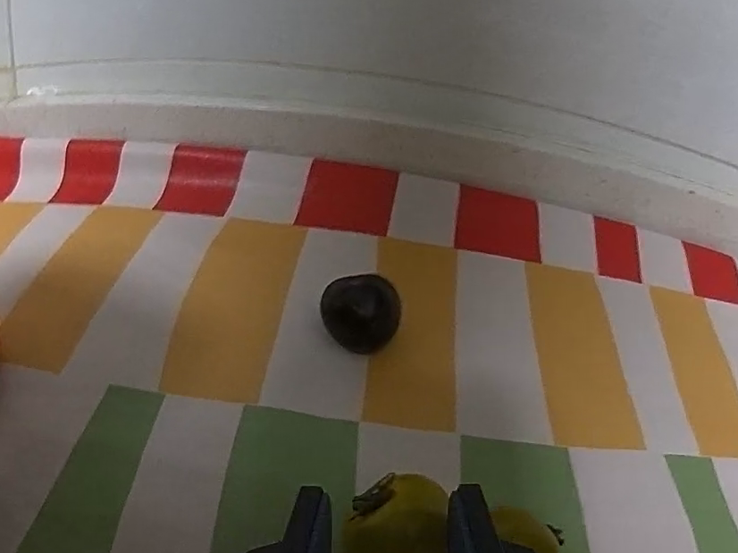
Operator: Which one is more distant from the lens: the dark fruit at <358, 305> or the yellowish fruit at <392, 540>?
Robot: dark fruit
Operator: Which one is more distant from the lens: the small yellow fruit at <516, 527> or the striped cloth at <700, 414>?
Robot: striped cloth
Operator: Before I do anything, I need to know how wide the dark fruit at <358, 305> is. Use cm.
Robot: 2.7
